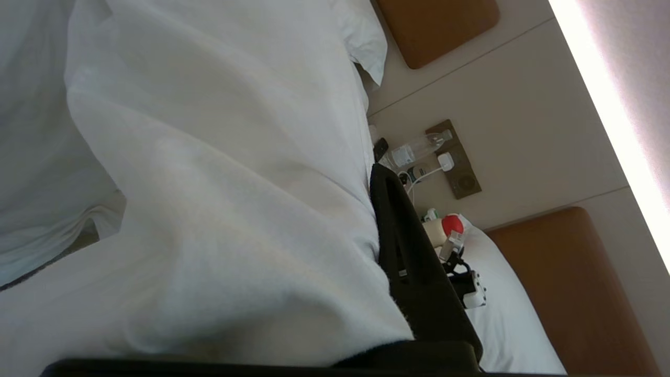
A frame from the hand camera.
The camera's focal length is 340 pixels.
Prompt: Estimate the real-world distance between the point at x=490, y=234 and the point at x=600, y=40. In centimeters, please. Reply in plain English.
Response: Measured point to point, the point at x=490, y=234 and the point at x=600, y=40 are 59.1 cm apart.

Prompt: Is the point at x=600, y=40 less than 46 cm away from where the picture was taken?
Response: no

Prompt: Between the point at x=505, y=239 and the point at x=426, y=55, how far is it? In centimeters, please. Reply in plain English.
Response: In the real scene, the point at x=426, y=55 and the point at x=505, y=239 are separated by 60.7 cm, point to point.

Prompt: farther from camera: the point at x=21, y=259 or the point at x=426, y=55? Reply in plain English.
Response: Comparing the point at x=21, y=259 with the point at x=426, y=55, the object at greater depth is the point at x=426, y=55.

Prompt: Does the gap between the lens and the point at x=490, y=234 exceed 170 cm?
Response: no

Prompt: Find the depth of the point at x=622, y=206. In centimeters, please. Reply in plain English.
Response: The z-distance from the camera to the point at x=622, y=206 is 92.2 cm.

